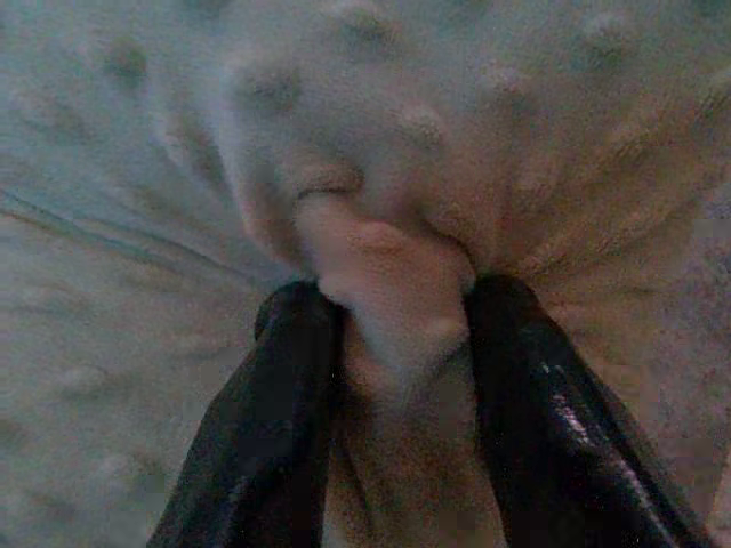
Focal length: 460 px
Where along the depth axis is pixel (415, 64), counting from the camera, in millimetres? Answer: 76 mm
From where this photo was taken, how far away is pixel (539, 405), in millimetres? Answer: 65 mm
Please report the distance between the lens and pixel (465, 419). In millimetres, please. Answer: 82 mm
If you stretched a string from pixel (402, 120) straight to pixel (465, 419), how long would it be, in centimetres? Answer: 5.3 cm
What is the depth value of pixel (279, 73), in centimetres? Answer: 7.4 cm
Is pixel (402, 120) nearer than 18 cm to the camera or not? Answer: Yes
